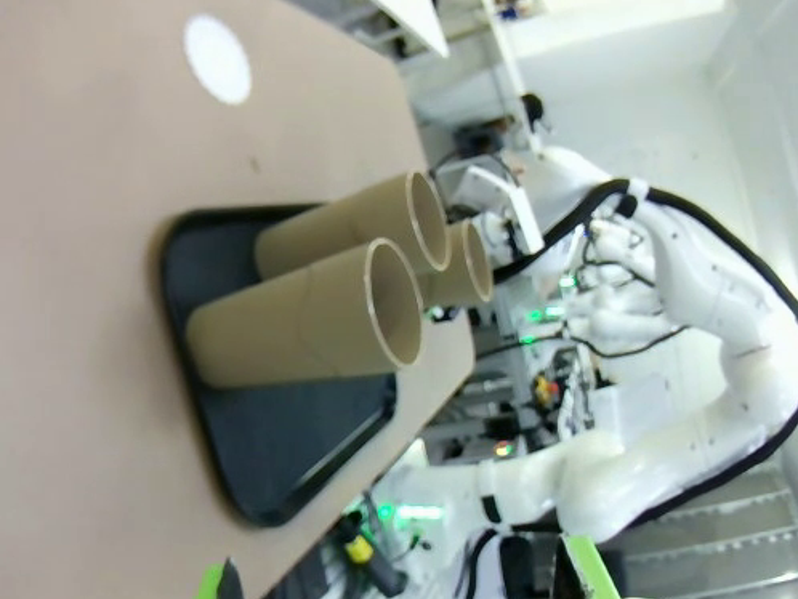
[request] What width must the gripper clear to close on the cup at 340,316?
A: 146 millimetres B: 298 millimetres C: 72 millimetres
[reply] C
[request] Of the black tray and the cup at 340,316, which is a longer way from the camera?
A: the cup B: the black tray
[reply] B
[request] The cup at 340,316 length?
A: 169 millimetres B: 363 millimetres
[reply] A
